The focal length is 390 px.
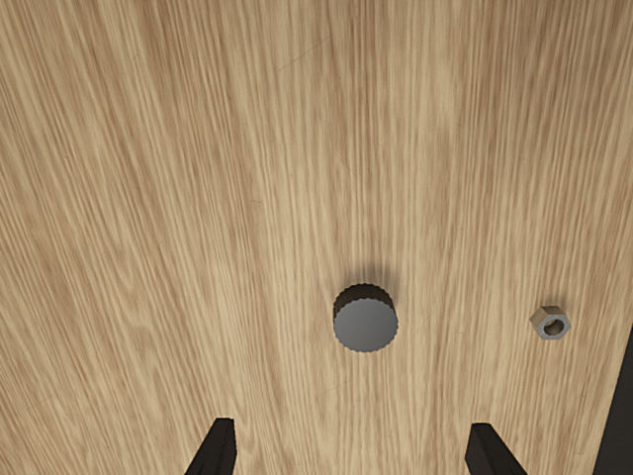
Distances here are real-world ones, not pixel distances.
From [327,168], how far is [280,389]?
0.14m

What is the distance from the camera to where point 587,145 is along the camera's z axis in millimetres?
181

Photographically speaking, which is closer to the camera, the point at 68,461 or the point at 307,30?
the point at 307,30

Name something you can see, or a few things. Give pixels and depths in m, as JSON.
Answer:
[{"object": "nut", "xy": [554, 327], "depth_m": 0.215}, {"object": "cap", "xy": [364, 318], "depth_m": 0.201}]

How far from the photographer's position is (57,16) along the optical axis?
0.17 meters

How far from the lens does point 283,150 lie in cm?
18.5

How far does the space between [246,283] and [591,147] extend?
180 millimetres

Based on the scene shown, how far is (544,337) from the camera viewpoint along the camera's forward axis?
0.695 feet

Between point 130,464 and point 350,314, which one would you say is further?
point 130,464

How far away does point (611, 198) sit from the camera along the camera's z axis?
19.0 centimetres

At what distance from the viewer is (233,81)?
17.4 centimetres

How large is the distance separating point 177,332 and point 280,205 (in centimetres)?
9.9

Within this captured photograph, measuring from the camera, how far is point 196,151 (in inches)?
7.32

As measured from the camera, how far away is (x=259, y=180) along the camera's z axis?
0.625 feet

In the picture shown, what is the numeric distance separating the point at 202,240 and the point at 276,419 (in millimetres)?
127

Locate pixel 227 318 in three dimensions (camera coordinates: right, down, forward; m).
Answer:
(-0.050, 0.045, 0.221)

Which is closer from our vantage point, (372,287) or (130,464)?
(372,287)

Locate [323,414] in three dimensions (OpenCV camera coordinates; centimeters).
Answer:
(0.5, 11.1, 24.7)
